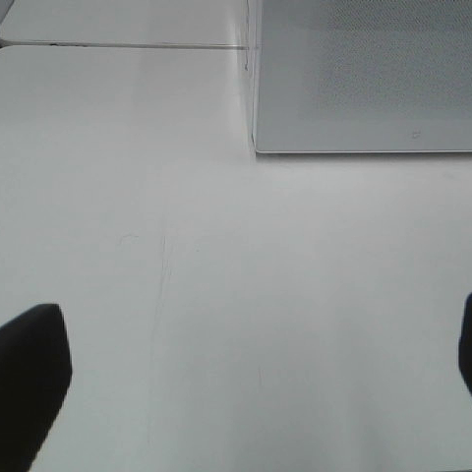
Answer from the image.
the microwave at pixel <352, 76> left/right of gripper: right
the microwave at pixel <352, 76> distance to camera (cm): 45.0
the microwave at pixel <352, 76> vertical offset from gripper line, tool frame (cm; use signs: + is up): 3.2
